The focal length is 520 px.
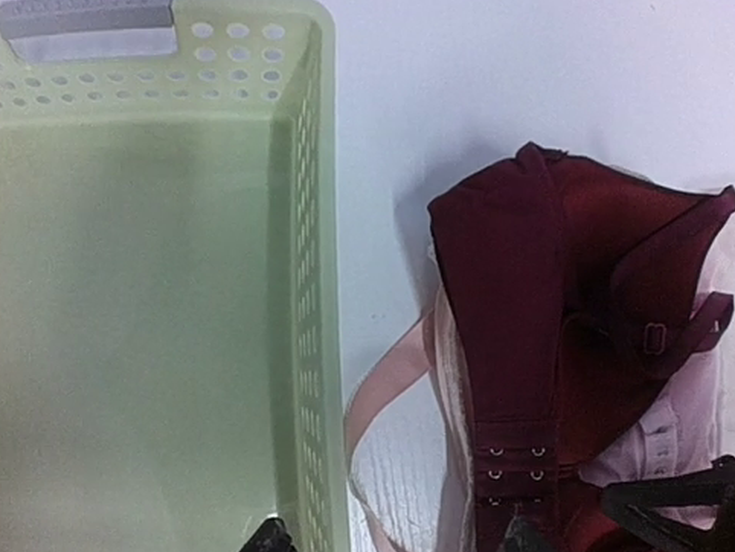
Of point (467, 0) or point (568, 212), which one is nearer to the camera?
point (568, 212)

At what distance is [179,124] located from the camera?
246 millimetres

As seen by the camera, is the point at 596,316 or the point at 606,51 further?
the point at 606,51

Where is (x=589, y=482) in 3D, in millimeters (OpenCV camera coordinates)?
(103, 98, 217)

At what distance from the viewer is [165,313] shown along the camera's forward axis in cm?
22.9

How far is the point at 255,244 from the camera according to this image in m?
0.24

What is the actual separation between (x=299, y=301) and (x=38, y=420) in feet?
0.46

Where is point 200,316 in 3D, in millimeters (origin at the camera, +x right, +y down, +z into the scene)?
(-77, 18, 232)

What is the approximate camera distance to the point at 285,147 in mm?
254

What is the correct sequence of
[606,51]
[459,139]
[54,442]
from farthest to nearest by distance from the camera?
1. [606,51]
2. [459,139]
3. [54,442]

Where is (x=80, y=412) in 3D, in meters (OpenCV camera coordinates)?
(-0.135, 0.063, 0.213)

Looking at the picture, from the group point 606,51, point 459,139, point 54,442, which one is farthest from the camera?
point 606,51

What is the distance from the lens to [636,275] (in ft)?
0.75

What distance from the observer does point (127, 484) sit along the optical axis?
8.35 inches

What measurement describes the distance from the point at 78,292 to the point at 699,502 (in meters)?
0.30

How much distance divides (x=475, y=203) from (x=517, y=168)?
26 mm

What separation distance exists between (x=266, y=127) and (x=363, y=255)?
0.08 meters

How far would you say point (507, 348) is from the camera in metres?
0.21

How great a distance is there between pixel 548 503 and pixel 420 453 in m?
0.07

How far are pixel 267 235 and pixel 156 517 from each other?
0.474 ft

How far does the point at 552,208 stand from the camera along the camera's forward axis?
213 mm

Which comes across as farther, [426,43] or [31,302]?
[426,43]

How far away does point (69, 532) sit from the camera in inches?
7.92
